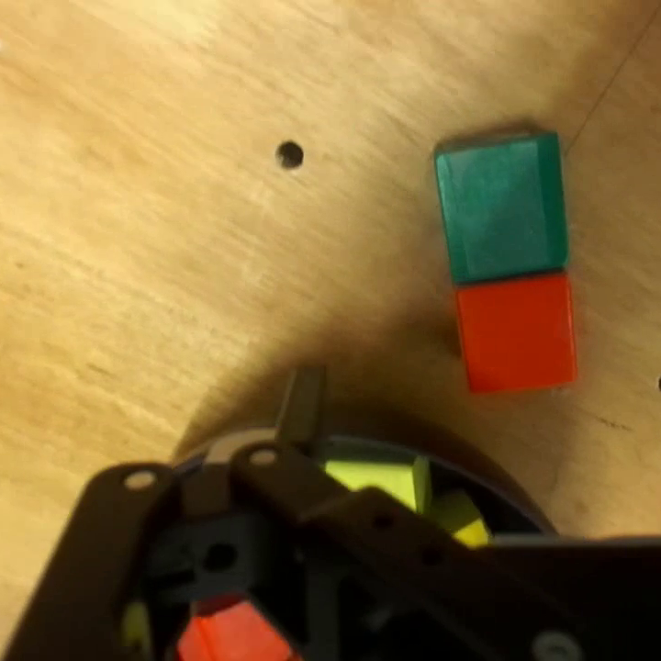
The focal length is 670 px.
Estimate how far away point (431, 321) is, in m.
0.246
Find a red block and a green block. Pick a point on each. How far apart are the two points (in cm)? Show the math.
Red block: at (518, 331), depth ~ 21.6 cm
Green block: at (504, 207), depth ~ 20.3 cm
Gap in the image plane ~ 3.8 cm
Depth gap = 21.6 - 20.3 = 1.3 cm
Distance = sqrt(gap in the image plane**2 + depth gap**2) = sqrt(3.8**2 + 1.3**2) = 4.0 cm
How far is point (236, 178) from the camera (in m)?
0.232
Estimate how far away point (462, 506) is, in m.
0.248
